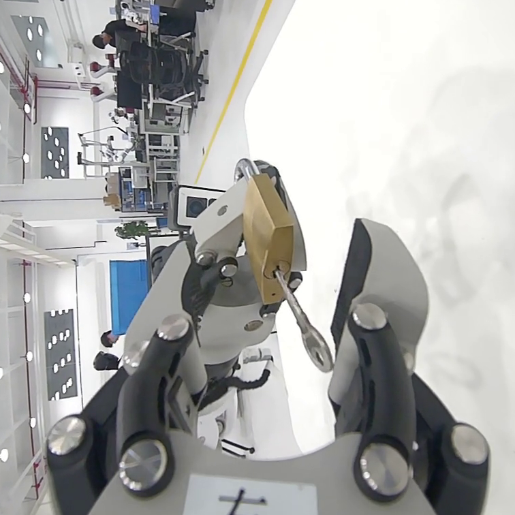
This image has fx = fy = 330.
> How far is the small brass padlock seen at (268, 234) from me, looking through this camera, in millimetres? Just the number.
147
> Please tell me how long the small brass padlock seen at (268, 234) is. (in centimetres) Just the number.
6.4
